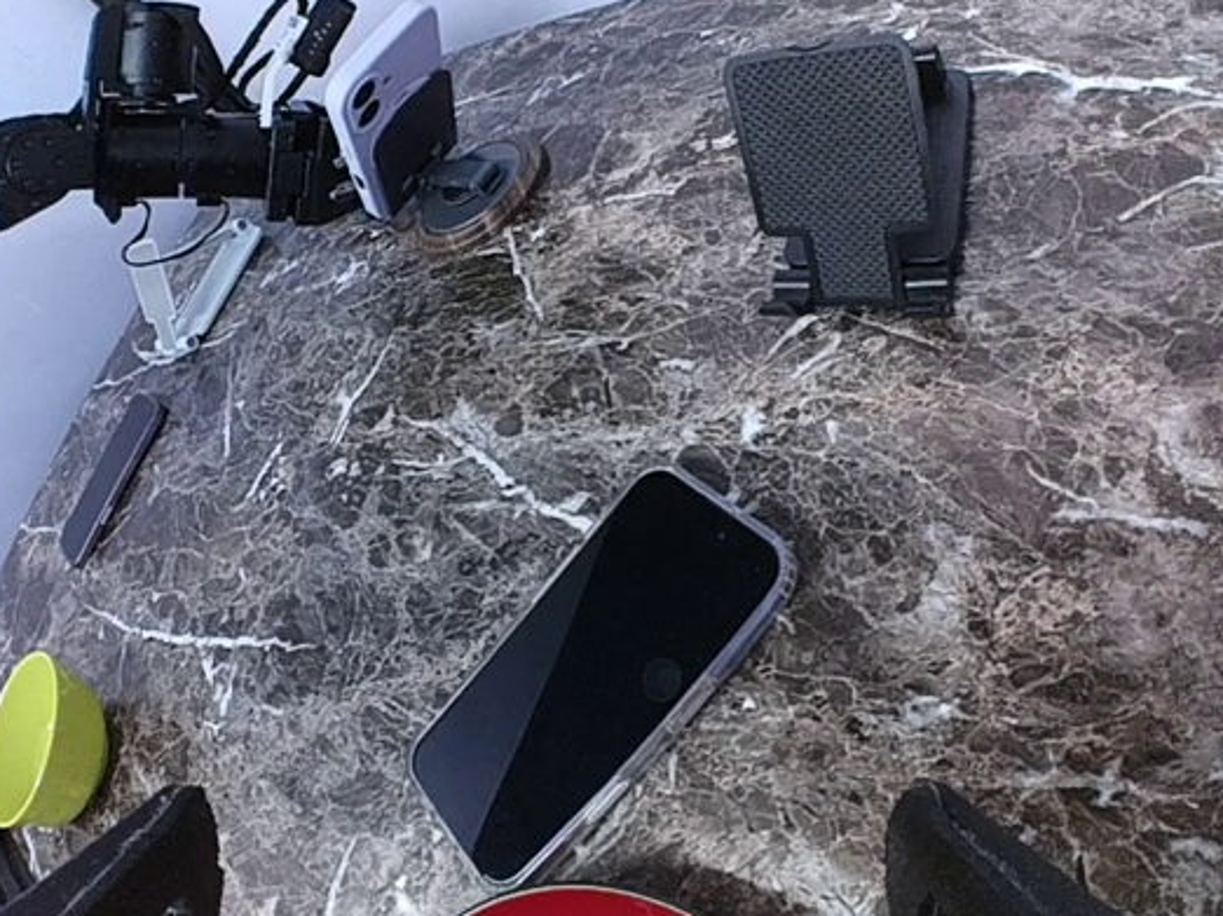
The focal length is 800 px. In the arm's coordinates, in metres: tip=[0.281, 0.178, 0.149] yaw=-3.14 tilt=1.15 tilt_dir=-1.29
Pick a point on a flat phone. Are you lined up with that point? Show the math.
Flat phone: pixel (607, 671)
Spot straight below the gripper: (822, 875)
Gap right in the picture ≈ -0.061 m
Gap up in the picture ≈ 0.072 m
Picture right, in the arm's axes = (cos(yaw), sin(yaw)) = (cos(-3.14), sin(-3.14)) = (-1.000, -0.002)
Picture up, in the arm's axes = (-sin(yaw), cos(yaw)) = (0.002, -1.000)
Move = gap right × picture right + gap up × picture up = -0.061 × (-1.000, -0.002) + 0.072 × (0.002, -1.000) = (0.061, -0.072) m
New position = tip + move = (0.281, 0.178) + (0.061, -0.072) = (0.342, 0.106) m
Distance to move = √(0.061² + (-0.072)²) = 0.094 m
Lined up (within 0.02 m)? 0.094 ≥ 0.02, so no
